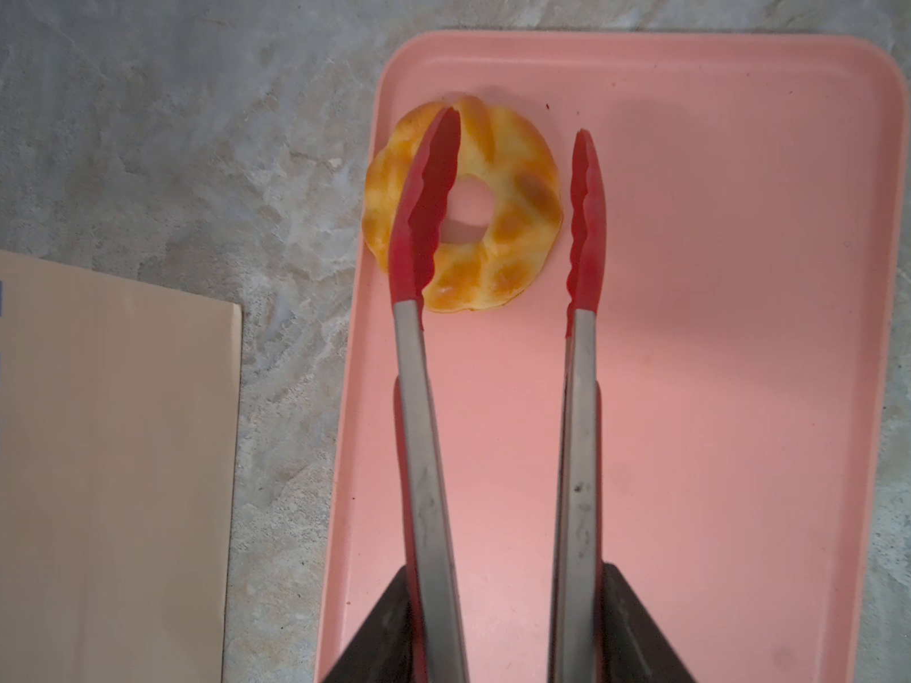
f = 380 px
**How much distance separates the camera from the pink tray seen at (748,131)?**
It's about 199 mm away.

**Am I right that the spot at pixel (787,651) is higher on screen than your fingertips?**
No.

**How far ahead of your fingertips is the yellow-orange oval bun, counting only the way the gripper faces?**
About 129 mm along the axis.

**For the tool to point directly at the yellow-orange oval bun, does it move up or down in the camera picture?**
It's up.

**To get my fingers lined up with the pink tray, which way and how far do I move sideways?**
Roughly 129 mm to the right.

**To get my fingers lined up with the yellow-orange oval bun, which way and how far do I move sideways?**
Looks like 7 mm to the left.

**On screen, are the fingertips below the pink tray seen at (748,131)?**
Yes.

